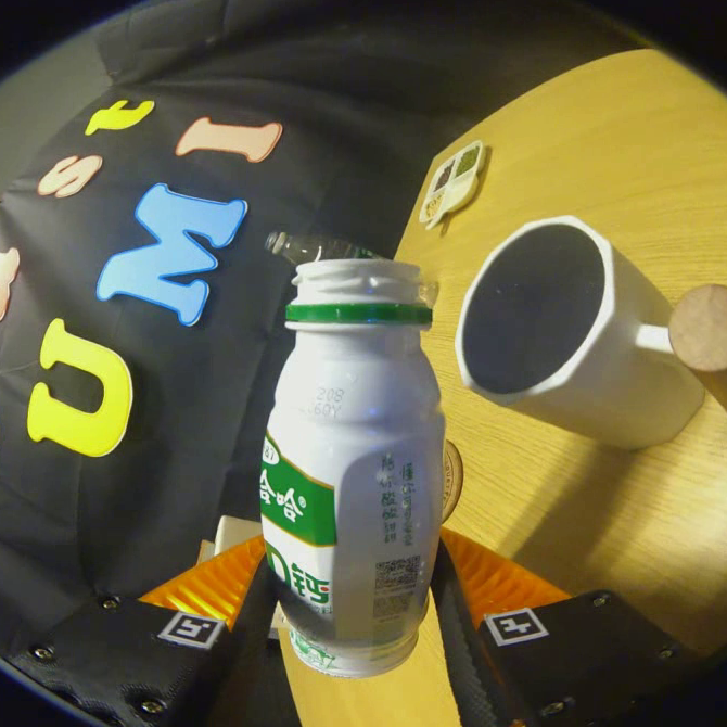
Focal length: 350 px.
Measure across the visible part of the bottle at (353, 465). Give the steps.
Real size ~ 4.8 cm
Edges: (263, 463), (441, 468)
Apparent size = sqrt((441 - 263)**2 + (468 - 463)**2) = 178 px
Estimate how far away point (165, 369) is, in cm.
65.7
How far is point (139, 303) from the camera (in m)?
0.637
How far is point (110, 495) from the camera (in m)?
0.605
